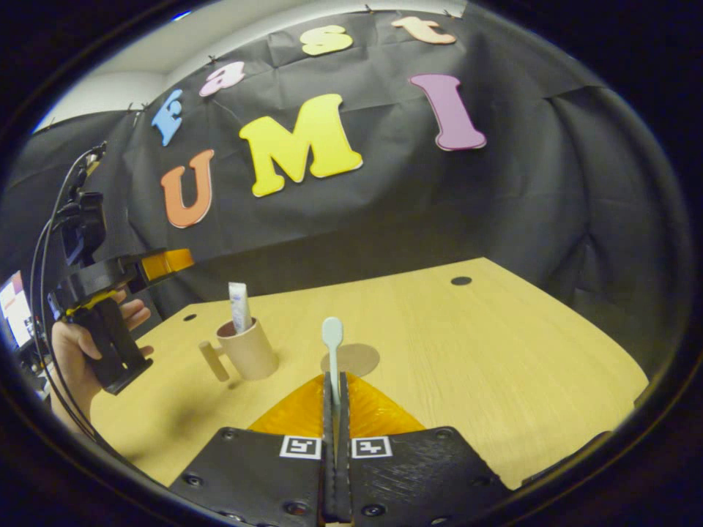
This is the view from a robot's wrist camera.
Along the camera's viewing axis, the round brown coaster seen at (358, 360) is twelve inches out.
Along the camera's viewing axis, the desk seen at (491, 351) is ten inches out.
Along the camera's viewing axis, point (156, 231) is thirty-two inches out.
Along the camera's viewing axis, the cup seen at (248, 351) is twelve inches out.
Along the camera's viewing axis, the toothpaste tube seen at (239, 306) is twelve inches out.
